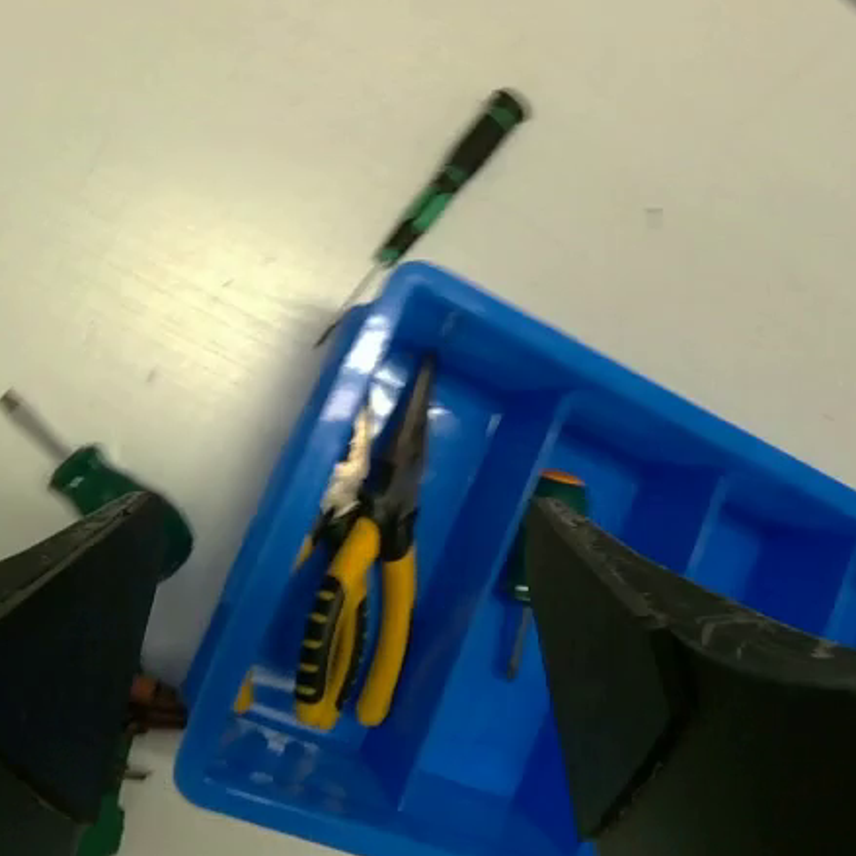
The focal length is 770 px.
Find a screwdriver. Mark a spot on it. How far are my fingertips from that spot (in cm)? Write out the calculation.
Where the fingertips would meet: at (339, 514), depth ≈ 14.9 cm
Screwdriver: at (84, 478), depth ≈ 29.5 cm
Forward = object depth - fingertip depth = 29.5 - 14.9 = 14.6 cm
Right of the fingertips ≈ -10.4 cm
Down from the fingertips ≈ 0.3 cm
Total distance = √(forward² + right² + down²) = √(14.6² + (-10.4)² + 0.3²) = 17.9 cm
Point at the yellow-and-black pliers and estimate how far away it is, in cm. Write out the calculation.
Location: (375, 533)
Opposite edges: (336, 720), (415, 378)
Size in pixels = √((415 - 336)² + (720 - 378)²) = 351 px
Real size ≈ 14.9 cm
Depth = focal length · real size / size in pixels = 770 · 14.9 / 351 = 32.7 cm
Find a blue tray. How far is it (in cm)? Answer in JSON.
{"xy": [449, 792], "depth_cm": 34.2}
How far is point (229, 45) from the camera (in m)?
0.331
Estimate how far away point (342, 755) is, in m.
0.338
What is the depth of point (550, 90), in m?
0.370
